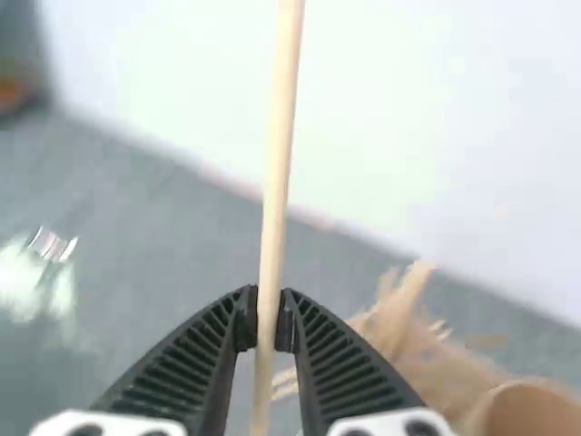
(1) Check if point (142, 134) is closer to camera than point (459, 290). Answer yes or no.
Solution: no
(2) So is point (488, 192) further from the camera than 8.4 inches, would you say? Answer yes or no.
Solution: yes
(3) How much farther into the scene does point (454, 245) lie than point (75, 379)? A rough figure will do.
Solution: 5 inches
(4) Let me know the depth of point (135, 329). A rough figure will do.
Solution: 15 inches
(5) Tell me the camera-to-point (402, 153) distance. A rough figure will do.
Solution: 17 inches
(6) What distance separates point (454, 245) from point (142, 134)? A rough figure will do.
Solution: 17 inches
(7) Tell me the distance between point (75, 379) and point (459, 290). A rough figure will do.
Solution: 15 inches
